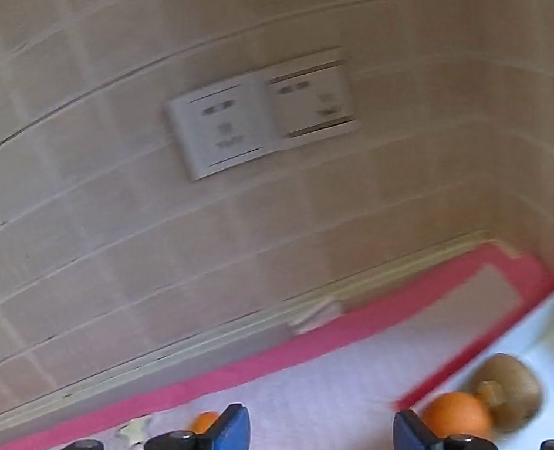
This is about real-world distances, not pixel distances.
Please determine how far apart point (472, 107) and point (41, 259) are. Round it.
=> 0.50 meters
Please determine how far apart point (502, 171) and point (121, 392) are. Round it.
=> 0.53 meters
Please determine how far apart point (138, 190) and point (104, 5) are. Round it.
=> 0.19 meters
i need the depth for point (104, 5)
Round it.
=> 0.35 meters
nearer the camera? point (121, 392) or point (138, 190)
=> point (138, 190)
